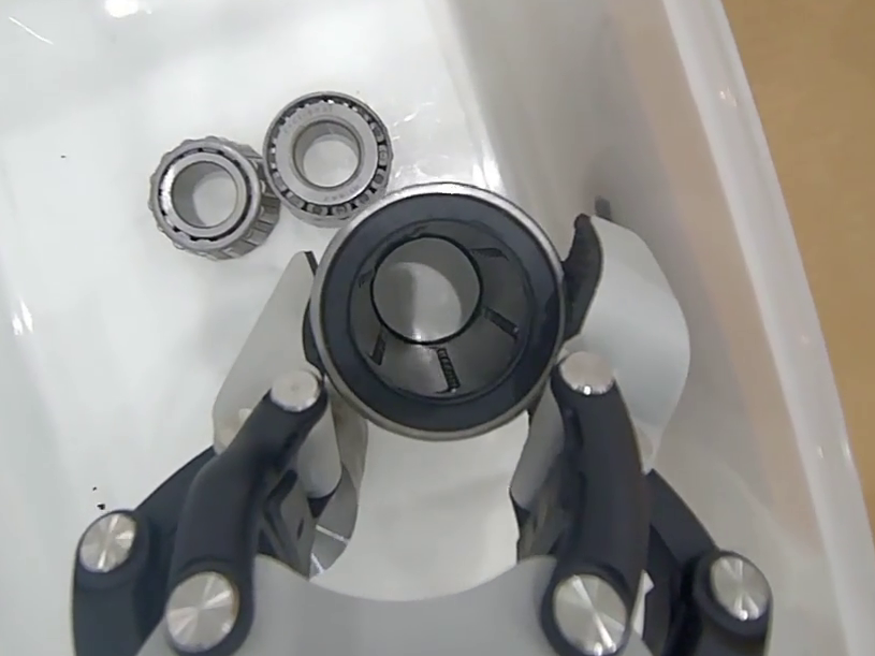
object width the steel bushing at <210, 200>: 35 mm
